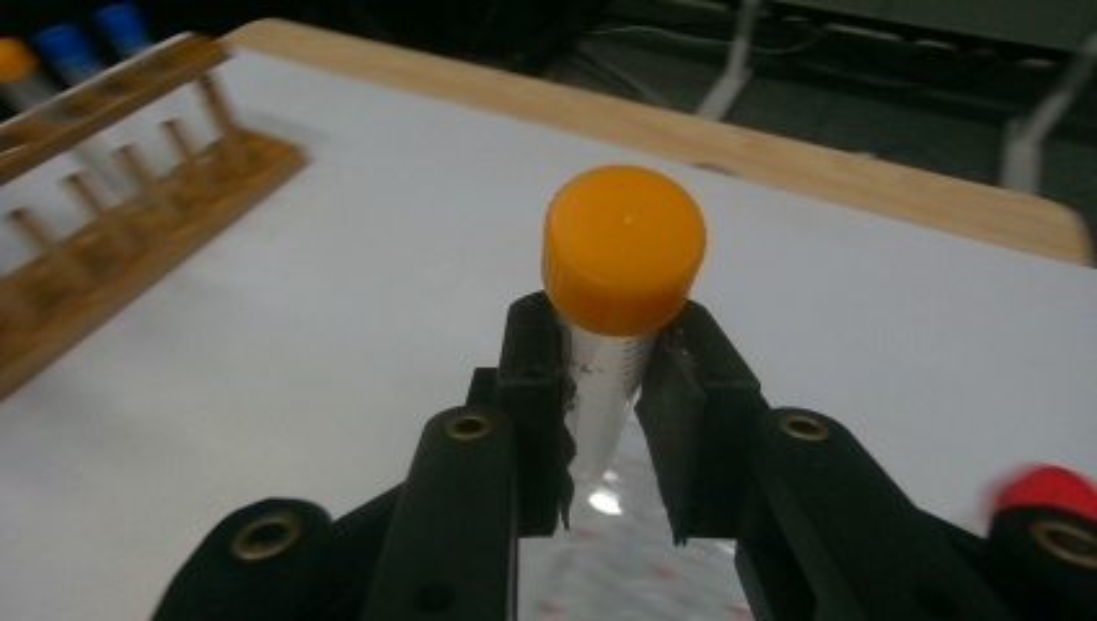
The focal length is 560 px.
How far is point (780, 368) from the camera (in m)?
0.297
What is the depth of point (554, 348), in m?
0.085
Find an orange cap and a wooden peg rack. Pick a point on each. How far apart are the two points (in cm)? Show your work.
Orange cap: pixel (622, 254), depth ≈ 5.6 cm
Wooden peg rack: pixel (94, 267), depth ≈ 33.4 cm
Gap across the image ≈ 27.9 cm
Depth gap = 33.4 − 5.6 = 27.8 cm
Distance = √(gap across the image² + depth gap²) = √(27.9² + 27.8²) = 39.4 cm
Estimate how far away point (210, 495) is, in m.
0.258
